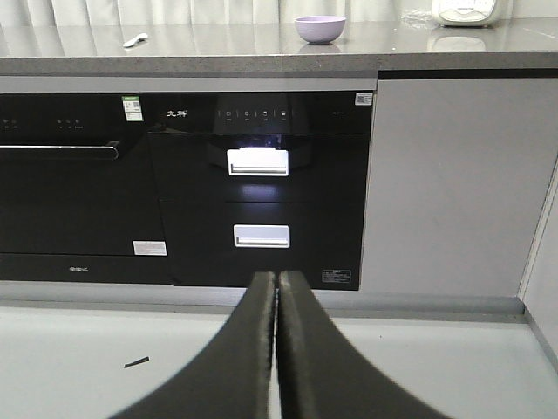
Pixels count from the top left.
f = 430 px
Input: how far away is point (143, 24) from the camera in this shot
Measure in cm. Reply in plain English.
Output: In camera coordinates, point (143, 24) has a depth of 163 centimeters.
Input: how far away is point (298, 106) from the camera in this shot
Measure in cm. Reply in plain English.
Output: In camera coordinates, point (298, 106) has a depth of 109 centimeters.
Input: how far away is point (16, 122) from the camera in this shot
Measure in cm. Reply in plain English.
Output: In camera coordinates, point (16, 122) has a depth of 116 centimeters.
Input: how far away is point (43, 254) from the camera in this shot
Measure in cm. Reply in plain English.
Output: In camera coordinates, point (43, 254) has a depth of 137 centimeters.
Input: how far away is point (366, 266) from the camera in this shot
Measure in cm. Reply in plain English.
Output: In camera coordinates, point (366, 266) has a depth of 130 centimeters.
Input: how far away is point (460, 104) from the camera in this shot
Measure in cm. Reply in plain English.
Output: In camera coordinates, point (460, 104) has a depth of 104 centimeters.
Input: What is the depth value of point (74, 265)? Measure in cm. Reply in plain English.
Output: In camera coordinates, point (74, 265) has a depth of 139 centimeters.
